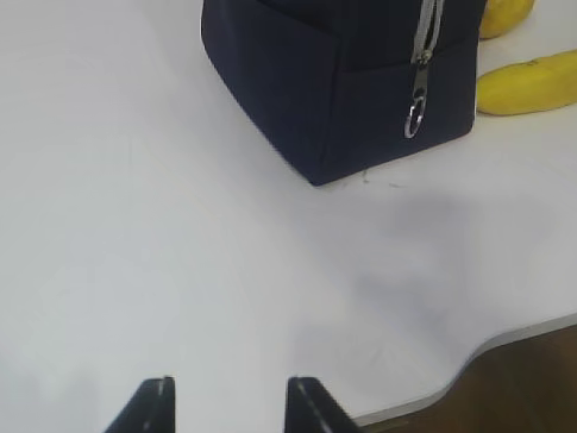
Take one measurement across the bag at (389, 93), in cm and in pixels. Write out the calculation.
True size ≈ 17.8 cm
Edge pixels: (231, 93), (475, 93)
Size in the image = 475 − 231 = 244 px
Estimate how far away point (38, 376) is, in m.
0.36
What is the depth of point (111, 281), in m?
0.40
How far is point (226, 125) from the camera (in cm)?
48.1
